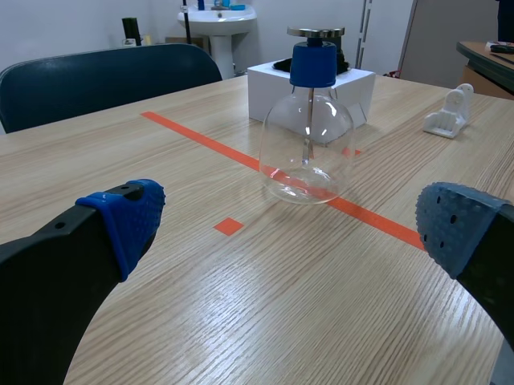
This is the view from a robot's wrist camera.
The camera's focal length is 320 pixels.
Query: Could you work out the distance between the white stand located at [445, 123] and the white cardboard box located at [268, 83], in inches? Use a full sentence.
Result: The real-world distance between the white stand located at [445, 123] and the white cardboard box located at [268, 83] is approximately 10.5 inches.
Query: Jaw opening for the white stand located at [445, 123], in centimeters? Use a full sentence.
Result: The span of the white stand located at [445, 123] from edge to edge is 4.2 centimeters.
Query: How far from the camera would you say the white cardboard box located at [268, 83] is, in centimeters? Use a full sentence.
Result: The distance from the camera to the white cardboard box located at [268, 83] is 45.6 centimeters.
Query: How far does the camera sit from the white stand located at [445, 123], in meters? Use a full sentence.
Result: In this image, the depth of the white stand located at [445, 123] is roughly 0.463 meters.
